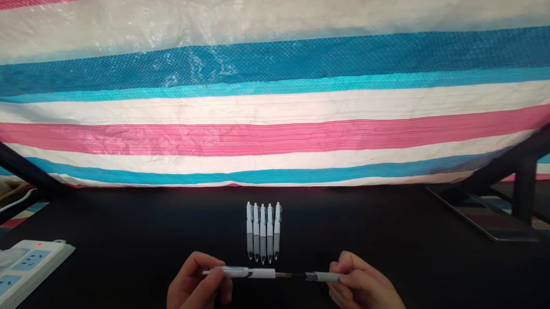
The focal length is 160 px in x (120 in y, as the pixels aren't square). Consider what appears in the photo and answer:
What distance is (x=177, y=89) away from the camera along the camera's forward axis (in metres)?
0.200

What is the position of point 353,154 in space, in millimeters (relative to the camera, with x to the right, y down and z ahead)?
(140, -1, 320)

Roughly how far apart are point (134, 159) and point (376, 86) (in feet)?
1.368

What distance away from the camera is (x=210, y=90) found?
0.677 feet

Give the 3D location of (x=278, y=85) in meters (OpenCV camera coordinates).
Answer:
(0.004, -0.113, 0.205)

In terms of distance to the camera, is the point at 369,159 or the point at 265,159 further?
the point at 369,159

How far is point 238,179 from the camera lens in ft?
1.129

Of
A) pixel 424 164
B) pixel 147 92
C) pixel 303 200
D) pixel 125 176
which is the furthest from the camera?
pixel 303 200

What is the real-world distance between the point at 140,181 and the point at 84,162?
115mm

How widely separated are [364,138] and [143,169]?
41.8 centimetres

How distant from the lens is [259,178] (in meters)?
0.347

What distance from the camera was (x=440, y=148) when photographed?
0.362 metres

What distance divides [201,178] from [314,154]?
0.236m

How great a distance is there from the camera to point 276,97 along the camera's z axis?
0.701ft

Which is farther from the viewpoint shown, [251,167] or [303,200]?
[303,200]

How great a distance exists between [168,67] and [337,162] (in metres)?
0.326

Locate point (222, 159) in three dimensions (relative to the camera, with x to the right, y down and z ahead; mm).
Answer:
(-94, 11, 279)

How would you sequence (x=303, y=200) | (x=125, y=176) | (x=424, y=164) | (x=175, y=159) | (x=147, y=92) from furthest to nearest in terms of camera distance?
(x=303, y=200) > (x=424, y=164) > (x=125, y=176) > (x=175, y=159) > (x=147, y=92)

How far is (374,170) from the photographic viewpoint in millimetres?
388

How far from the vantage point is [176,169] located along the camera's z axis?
28.9 cm

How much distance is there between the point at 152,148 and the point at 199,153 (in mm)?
93

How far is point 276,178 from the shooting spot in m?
0.351

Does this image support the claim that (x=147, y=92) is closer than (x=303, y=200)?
Yes
